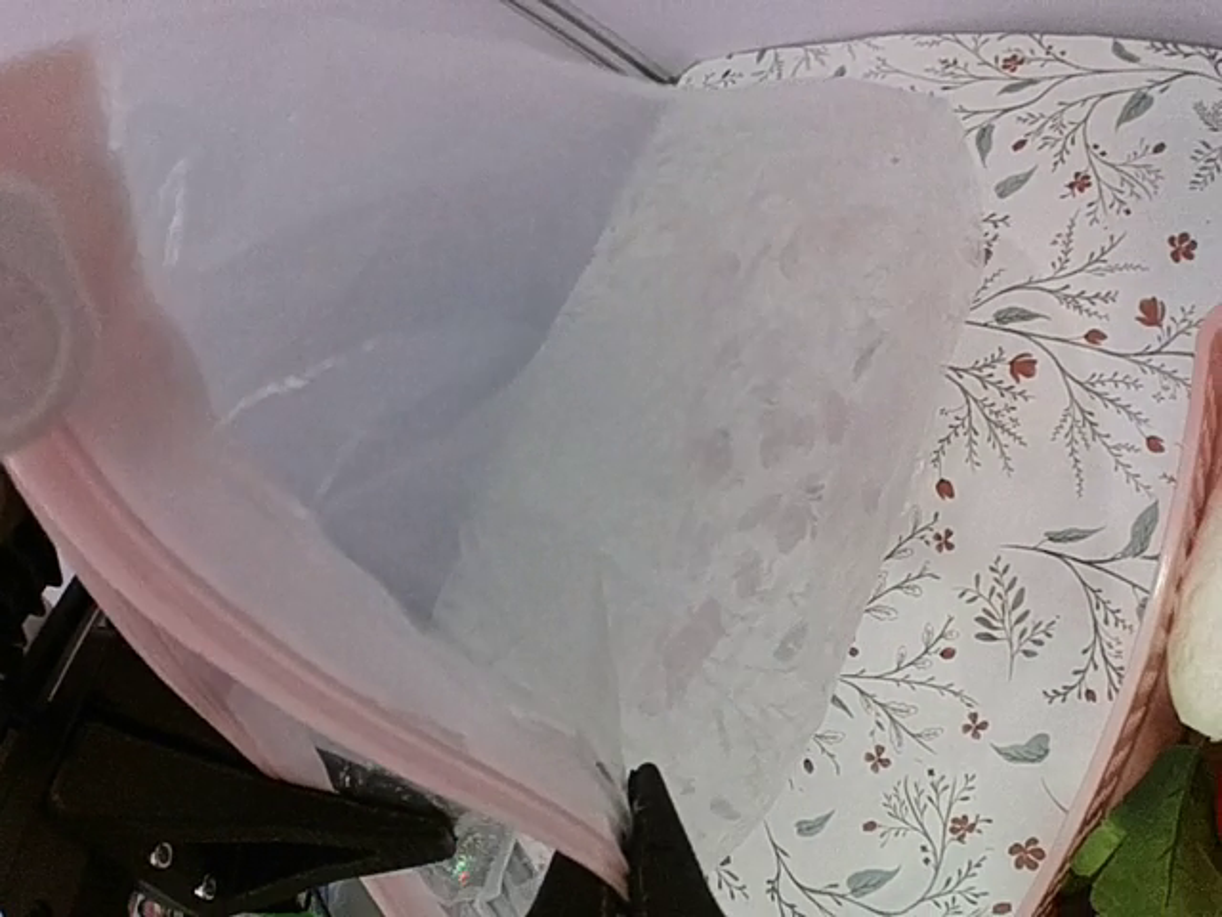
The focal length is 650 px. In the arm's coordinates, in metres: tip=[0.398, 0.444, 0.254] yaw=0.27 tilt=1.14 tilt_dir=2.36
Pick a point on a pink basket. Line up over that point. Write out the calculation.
Pink basket: at (1138, 744)
Where the gripper would land: (1021, 722)
Offset right in the picture ≈ 0.054 m
Offset up in the picture ≈ -0.021 m
Picture right, in the arm's axes = (cos(yaw), sin(yaw)) = (cos(0.27), sin(0.27)) = (0.964, 0.267)
Picture up, in the arm's axes = (-sin(yaw), cos(yaw)) = (-0.267, 0.964)
Move = offset right × picture right + offset up × picture up = 0.054 × (0.964, 0.267) + (-0.021) × (-0.267, 0.964) = (0.058, -0.006) m
Goal = tip + move = (0.398, 0.444) + (0.058, -0.006) = (0.456, 0.438) m
Length of the move = √(0.058² + (-0.006)²) = 0.058 m
Lined up already (within 0.02 m)? 0.058 ≥ 0.02, so no
